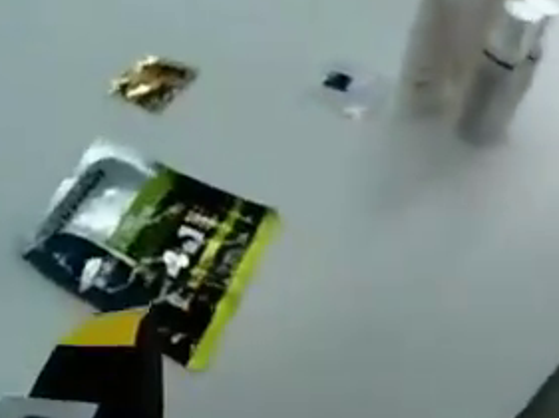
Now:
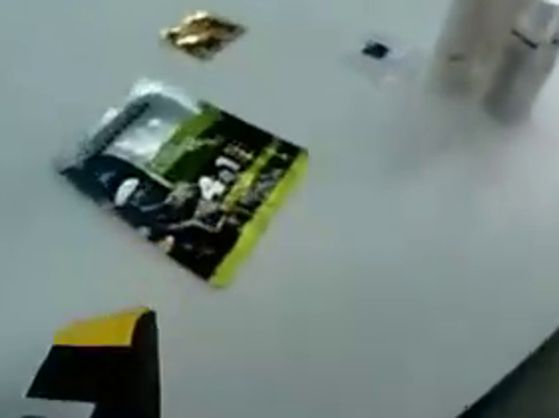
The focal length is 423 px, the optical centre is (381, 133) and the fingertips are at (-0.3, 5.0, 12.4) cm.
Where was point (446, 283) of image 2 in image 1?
[435, 336]
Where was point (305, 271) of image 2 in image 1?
[285, 344]
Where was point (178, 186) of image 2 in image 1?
[141, 263]
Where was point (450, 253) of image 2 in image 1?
[436, 303]
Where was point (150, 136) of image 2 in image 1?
[107, 208]
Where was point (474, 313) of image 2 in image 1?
[467, 364]
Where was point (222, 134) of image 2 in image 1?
[182, 200]
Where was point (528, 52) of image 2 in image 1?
[503, 74]
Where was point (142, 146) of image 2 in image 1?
[99, 221]
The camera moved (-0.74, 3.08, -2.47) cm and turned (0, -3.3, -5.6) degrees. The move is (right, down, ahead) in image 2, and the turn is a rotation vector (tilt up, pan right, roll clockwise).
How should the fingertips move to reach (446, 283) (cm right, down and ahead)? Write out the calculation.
Same point in image 1: (435, 336)
Lens distortion: too large to triangulate
Estimated depth ~ 25.2 cm
Right of the camera ~ 4.1 cm
Down from the camera ~ 9.4 cm
From the fingertips = (right, down, depth) - fingertips = (4.1, 9.4, 25.2) - (-0.3, 5.0, 12.4) = (4.4, 4.4, 12.8) cm
Is that point where the fingertips would close? no
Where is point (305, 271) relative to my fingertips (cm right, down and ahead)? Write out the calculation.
Same point in image 1: (285, 344)
Lens distortion: too large to triangulate
Estimated depth ~ 23.8 cm
Right of the camera ~ -4.5 cm
Down from the camera ~ 8.1 cm
From the fingertips = (right, down, depth) - fingertips = (-4.5, 8.1, 23.8) - (-0.3, 5.0, 12.4) = (-4.2, 3.1, 11.4) cm
Is that point where the fingertips would close? no
